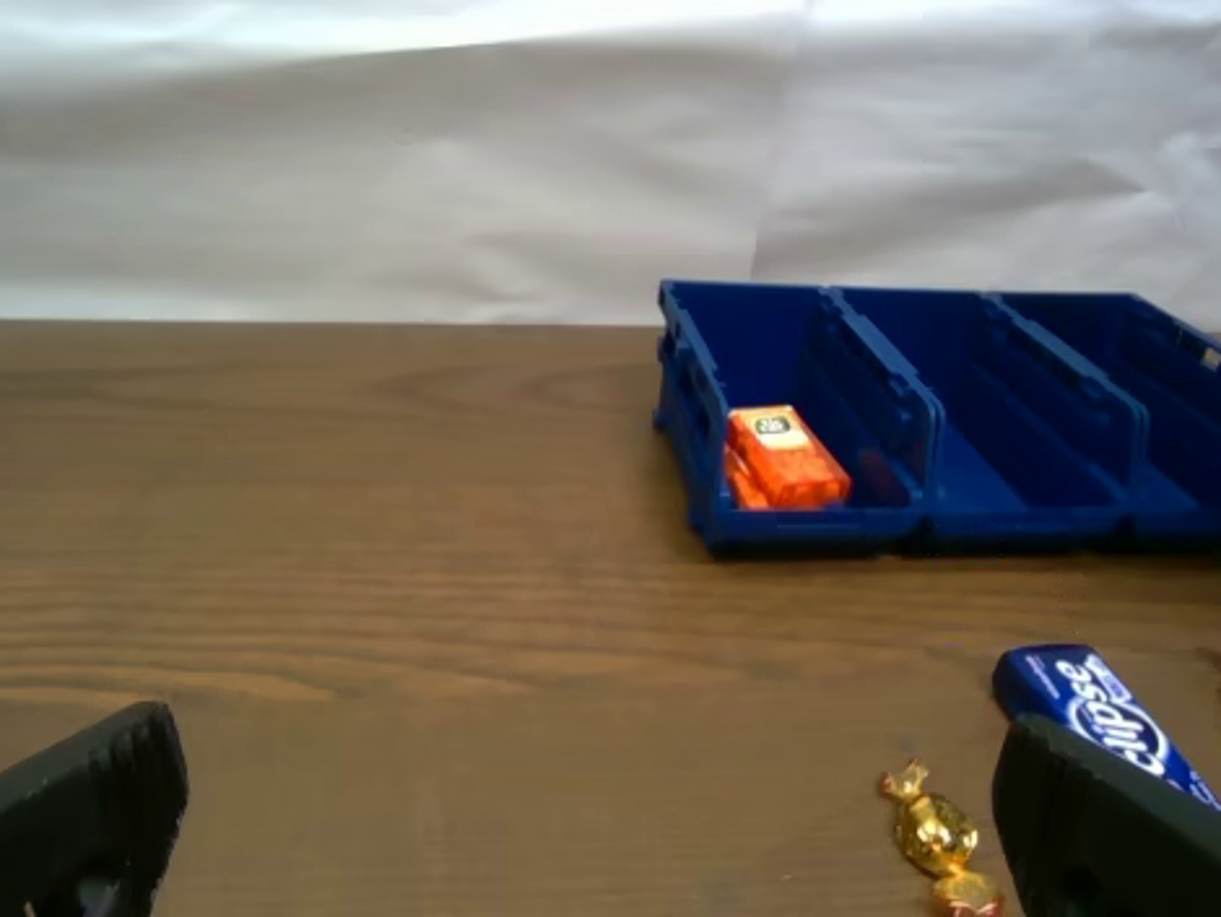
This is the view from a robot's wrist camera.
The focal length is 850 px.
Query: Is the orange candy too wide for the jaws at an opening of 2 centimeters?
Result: Yes.
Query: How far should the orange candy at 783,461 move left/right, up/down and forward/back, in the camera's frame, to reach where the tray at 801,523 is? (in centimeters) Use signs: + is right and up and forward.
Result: [+0.6, -2.8, -1.0]
